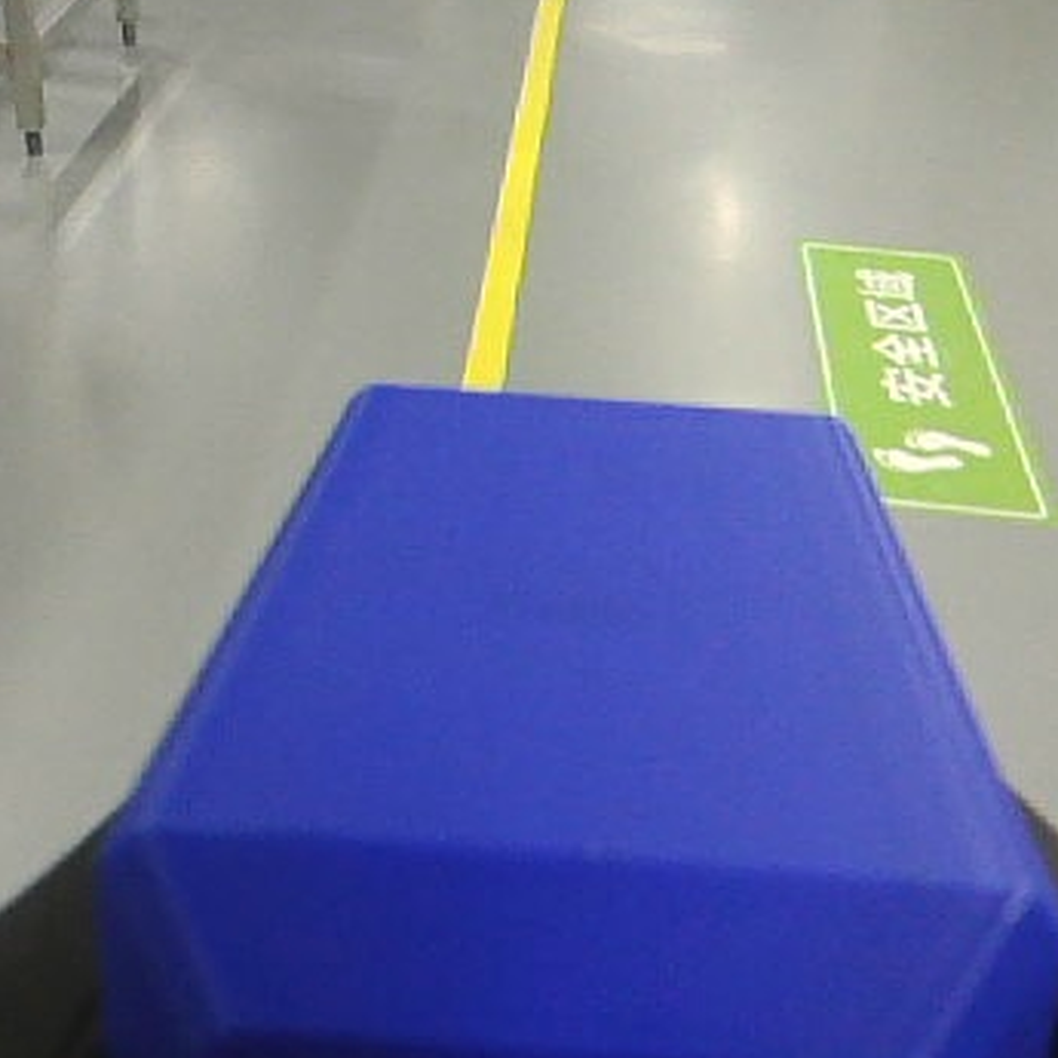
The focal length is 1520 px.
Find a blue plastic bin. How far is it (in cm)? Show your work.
Location: (571, 878)
Edge pixels: (124, 811), (1016, 811)
Size in pixels = 1016 - 124 = 892 px
Actual size ~ 4.6 cm
Distance = focal length * actual size / size in pixels = 1520 * 4.6 / 892 = 7.8 cm
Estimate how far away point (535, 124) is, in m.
2.894
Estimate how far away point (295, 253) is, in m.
2.360
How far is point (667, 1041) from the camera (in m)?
0.071
